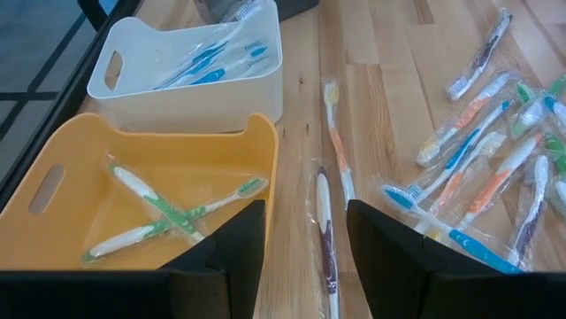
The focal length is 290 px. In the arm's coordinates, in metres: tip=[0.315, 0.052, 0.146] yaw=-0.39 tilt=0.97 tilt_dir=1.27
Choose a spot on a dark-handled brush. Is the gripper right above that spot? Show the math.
Dark-handled brush: at (326, 239)
Going straight down, the gripper lands at: (322, 292)
Gap right in the image: about 0.006 m
Gap up in the image: about 0.043 m
Image right, in the arm's axes = (cos(yaw), sin(yaw)) = (cos(-0.39), sin(-0.39)) = (0.925, -0.380)
Image up, in the arm's axes = (-sin(yaw), cos(yaw)) = (0.380, 0.925)
Move = gap right * image right + gap up * image up = 0.006 * (0.925, -0.380) + 0.043 * (0.380, 0.925) = (0.022, 0.037) m
New position = tip + move = (0.315, 0.052) + (0.022, 0.037) = (0.337, 0.089) m
Distance to move = sqrt(0.022^2 + 0.037^2) = 0.043 m
Lined up (within 0.02 m)? 0.043 >= 0.02, so no
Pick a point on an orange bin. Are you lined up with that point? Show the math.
Orange bin: at (53, 191)
Going straight down, the gripper lands at: (322, 292)
Gap right in the image: about -0.225 m
Gap up in the image: about 0.073 m
Image right, in the arm's axes = (cos(yaw), sin(yaw)) = (cos(-0.39), sin(-0.39)) = (0.925, -0.380)
Image up, in the arm's axes = (-sin(yaw), cos(yaw)) = (0.380, 0.925)
Move = gap right * image right + gap up * image up = -0.225 * (0.925, -0.380) + 0.073 * (0.380, 0.925) = (-0.180, 0.153) m
New position = tip + move = (0.315, 0.052) + (-0.180, 0.153) = (0.135, 0.205) m
Distance to move = sqrt((-0.180)^2 + 0.153^2) = 0.236 m
Lined up (within 0.02 m)? 0.236 >= 0.02, so no
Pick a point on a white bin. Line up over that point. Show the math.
White bin: at (221, 97)
Going straight down, the gripper lands at: (322, 292)
Gap right in the image: about -0.082 m
Gap up in the image: about 0.161 m
Image right, in the arm's axes = (cos(yaw), sin(yaw)) = (cos(-0.39), sin(-0.39)) = (0.925, -0.380)
Image up, in the arm's axes = (-sin(yaw), cos(yaw)) = (0.380, 0.925)
Move = gap right * image right + gap up * image up = -0.082 * (0.925, -0.380) + 0.161 * (0.380, 0.925) = (-0.015, 0.180) m
New position = tip + move = (0.315, 0.052) + (-0.015, 0.180) = (0.300, 0.232) m
Distance to move = sqrt((-0.015)^2 + 0.180^2) = 0.181 m
Lined up to begin with (within 0.02 m)? 0.181 >= 0.02, so no
